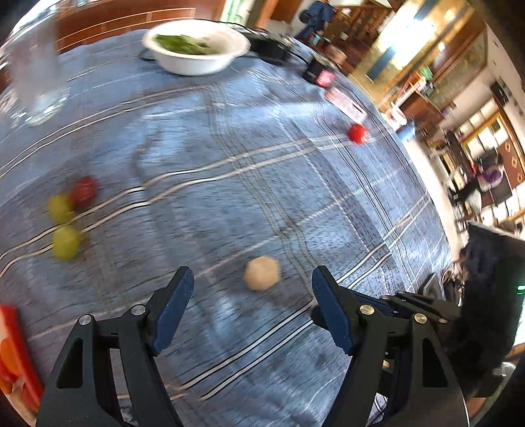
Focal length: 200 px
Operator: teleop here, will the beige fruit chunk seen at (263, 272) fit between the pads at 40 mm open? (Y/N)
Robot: Y
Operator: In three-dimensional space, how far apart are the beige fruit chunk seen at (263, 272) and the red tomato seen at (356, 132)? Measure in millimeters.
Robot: About 261 mm
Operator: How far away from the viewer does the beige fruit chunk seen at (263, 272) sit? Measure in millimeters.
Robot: About 141 mm
